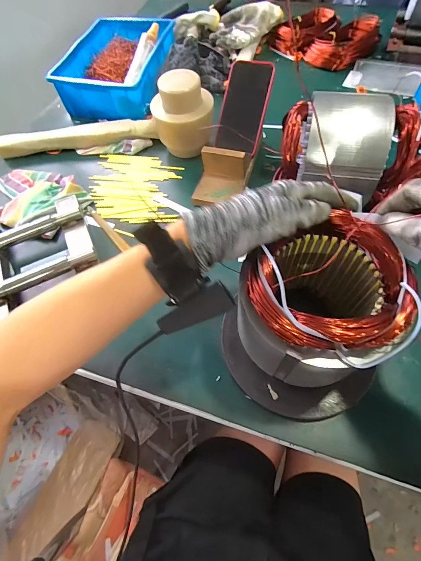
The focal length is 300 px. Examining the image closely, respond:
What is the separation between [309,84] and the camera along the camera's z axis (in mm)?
692

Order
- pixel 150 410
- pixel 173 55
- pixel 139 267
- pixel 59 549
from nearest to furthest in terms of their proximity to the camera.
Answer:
pixel 139 267 → pixel 59 549 → pixel 173 55 → pixel 150 410

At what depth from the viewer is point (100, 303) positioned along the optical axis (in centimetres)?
23.1

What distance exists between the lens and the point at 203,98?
532mm

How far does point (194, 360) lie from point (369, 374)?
21.6cm

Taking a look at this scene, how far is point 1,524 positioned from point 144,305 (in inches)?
29.66

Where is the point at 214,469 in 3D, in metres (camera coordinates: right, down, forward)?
(0.007, 0.313, 0.500)

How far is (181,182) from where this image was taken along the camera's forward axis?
22.43 inches

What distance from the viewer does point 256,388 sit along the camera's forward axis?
0.373 m

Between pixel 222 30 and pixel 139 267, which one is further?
pixel 222 30

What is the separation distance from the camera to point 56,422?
2.874 feet

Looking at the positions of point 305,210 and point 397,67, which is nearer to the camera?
point 305,210

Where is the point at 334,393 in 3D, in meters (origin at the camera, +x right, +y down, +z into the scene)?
(0.148, 0.135, 0.362)

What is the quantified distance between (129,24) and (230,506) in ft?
3.403

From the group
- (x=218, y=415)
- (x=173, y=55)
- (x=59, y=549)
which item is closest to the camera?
(x=218, y=415)

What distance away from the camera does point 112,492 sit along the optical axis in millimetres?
524

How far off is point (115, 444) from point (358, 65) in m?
1.040

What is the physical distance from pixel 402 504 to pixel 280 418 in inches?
34.22

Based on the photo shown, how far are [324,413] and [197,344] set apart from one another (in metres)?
0.174

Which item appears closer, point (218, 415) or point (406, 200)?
point (406, 200)

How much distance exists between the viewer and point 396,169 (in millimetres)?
402

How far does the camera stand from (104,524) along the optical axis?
49.7 cm

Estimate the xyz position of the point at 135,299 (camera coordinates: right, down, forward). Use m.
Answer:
(-0.061, 0.015, 0.244)
